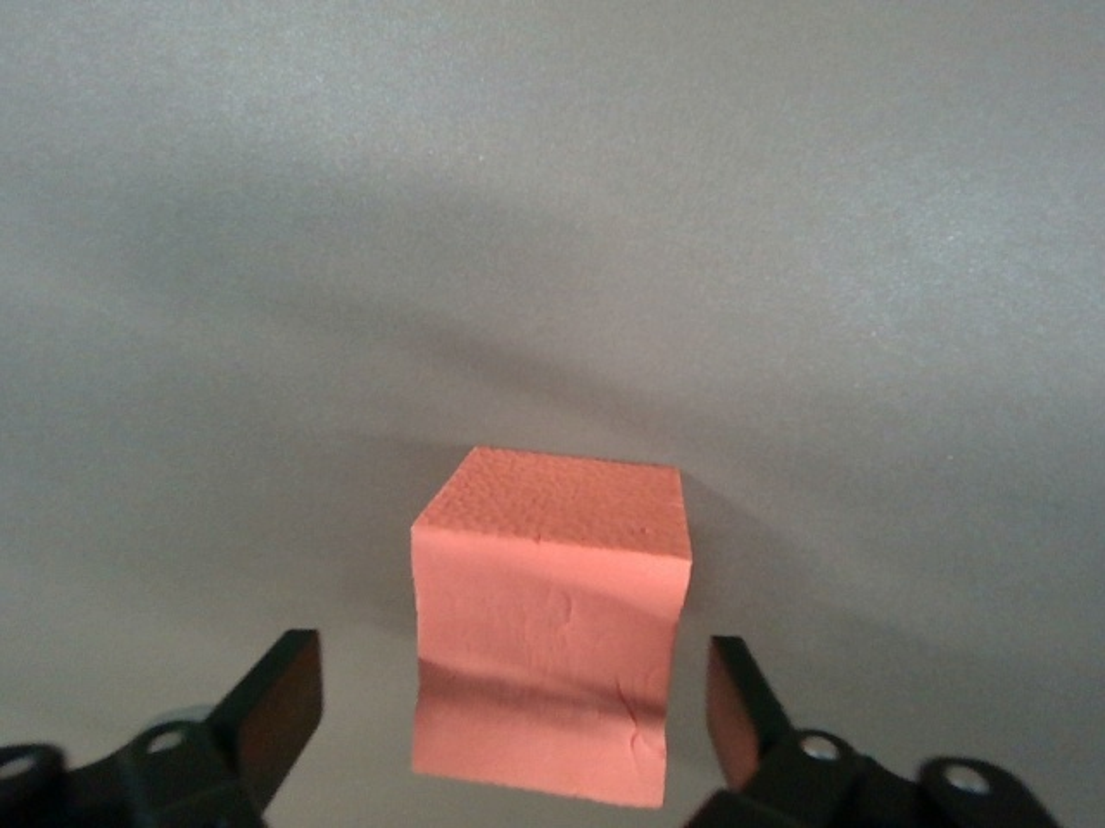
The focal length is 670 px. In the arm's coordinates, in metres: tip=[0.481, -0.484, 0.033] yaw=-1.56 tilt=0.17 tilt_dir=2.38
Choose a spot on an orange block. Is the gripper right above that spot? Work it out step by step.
Orange block: at (549, 621)
Going straight down, the gripper lands at: (515, 674)
Error right in the picture ≈ 0.011 m
Error up in the picture ≈ 0.025 m
Picture right, in the arm's axes = (cos(yaw), sin(yaw)) = (cos(-1.56), sin(-1.56)) = (0.011, -1.000)
Picture up, in the arm's axes = (-sin(yaw), cos(yaw)) = (1.000, 0.011)
Move = error right × picture right + error up × picture up = 0.011 × (0.011, -1.000) + 0.025 × (1.000, 0.011) = (0.025, -0.011) m
New position = tip + move = (0.481, -0.484) + (0.025, -0.011) = (0.506, -0.495) m
Distance to move = √(0.025² + (-0.011)²) = 0.027 m
Lined up (within 0.02 m)? 0.027 ≥ 0.02, so no
